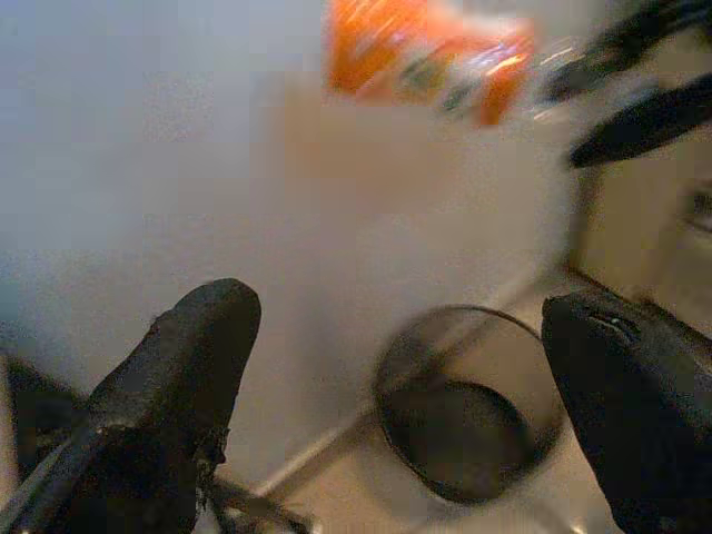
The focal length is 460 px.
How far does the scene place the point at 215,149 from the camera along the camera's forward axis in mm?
344

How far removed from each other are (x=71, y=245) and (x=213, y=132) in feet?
0.416

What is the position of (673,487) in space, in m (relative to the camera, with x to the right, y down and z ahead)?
(0.043, 0.030, 0.062)

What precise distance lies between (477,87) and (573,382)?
0.193 metres

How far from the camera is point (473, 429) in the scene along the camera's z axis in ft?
2.631

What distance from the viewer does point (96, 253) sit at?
33.1cm

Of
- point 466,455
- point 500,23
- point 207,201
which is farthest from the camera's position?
point 466,455

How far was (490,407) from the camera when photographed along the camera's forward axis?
32.27 inches

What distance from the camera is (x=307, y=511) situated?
0.824 metres

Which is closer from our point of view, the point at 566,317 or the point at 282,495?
the point at 566,317

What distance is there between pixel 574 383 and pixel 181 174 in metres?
0.320

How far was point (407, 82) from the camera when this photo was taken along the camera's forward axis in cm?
24.6

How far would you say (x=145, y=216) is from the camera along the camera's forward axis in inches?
13.35

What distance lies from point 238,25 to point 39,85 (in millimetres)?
125

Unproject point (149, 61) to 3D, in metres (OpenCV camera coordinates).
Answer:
(-0.130, -0.131, 0.281)

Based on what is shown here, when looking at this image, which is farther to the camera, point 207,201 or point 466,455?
point 466,455

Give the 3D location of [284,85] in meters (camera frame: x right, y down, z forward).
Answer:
(-0.056, -0.141, 0.345)

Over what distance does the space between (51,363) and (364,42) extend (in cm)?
33.3

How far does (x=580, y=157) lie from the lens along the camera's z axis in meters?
0.248

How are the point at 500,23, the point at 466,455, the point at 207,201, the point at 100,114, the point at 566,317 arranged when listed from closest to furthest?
the point at 566,317 → the point at 500,23 → the point at 100,114 → the point at 207,201 → the point at 466,455

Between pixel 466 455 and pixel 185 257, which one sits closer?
pixel 185 257

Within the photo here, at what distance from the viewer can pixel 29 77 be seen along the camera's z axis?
25.0 cm

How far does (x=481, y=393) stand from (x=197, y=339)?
827mm
